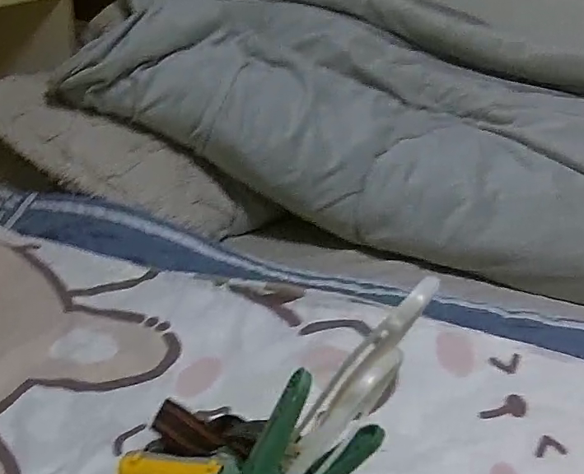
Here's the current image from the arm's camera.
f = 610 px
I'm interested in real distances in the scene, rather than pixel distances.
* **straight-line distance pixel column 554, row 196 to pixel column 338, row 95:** 29 cm
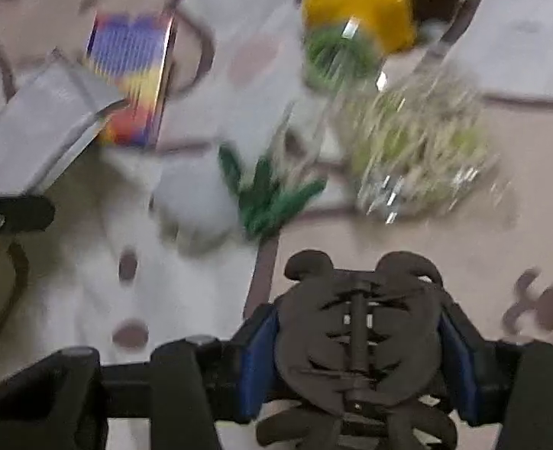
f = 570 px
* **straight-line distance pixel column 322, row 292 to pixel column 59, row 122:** 19 cm
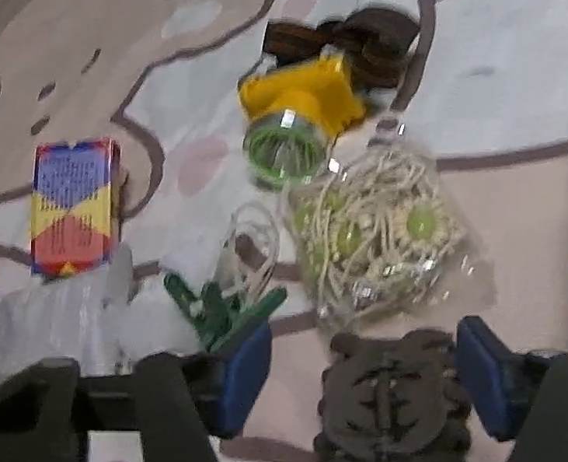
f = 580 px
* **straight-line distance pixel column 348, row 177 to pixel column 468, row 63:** 12 cm
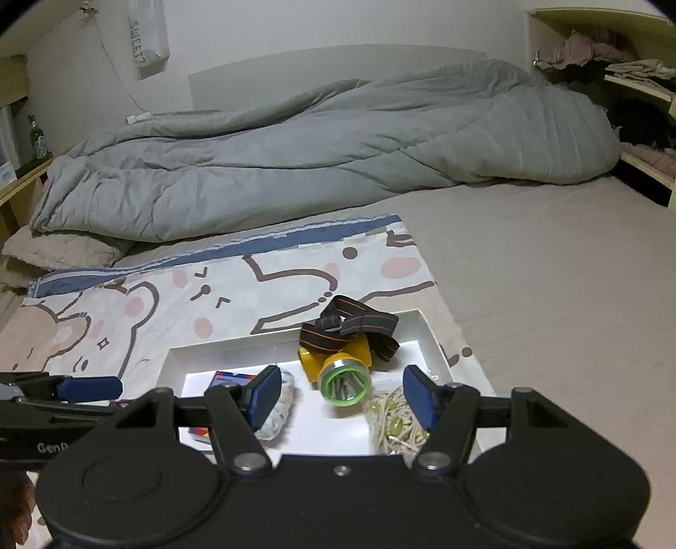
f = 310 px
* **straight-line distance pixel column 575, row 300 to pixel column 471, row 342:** 20 cm
